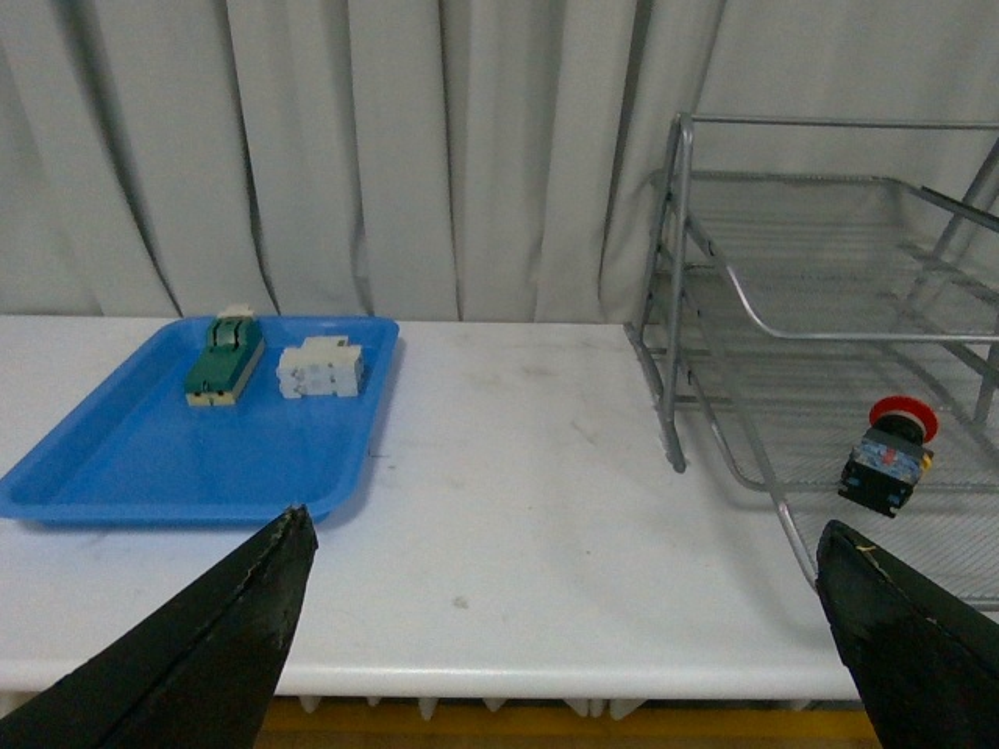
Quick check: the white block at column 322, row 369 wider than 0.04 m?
yes
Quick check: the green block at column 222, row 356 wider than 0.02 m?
yes
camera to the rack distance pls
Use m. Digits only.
0.557
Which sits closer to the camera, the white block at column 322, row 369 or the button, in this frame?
button
